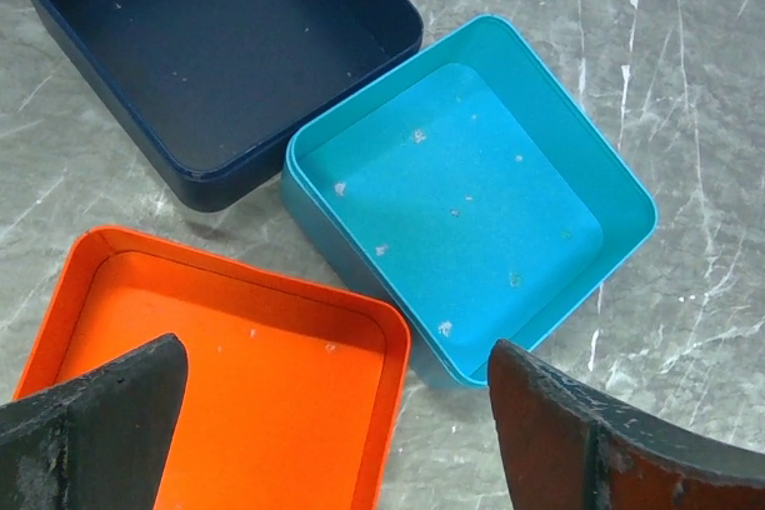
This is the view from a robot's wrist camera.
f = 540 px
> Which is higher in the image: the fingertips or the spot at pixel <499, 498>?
The fingertips
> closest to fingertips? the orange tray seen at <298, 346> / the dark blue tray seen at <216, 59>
The orange tray
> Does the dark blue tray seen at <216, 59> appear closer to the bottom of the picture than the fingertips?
No
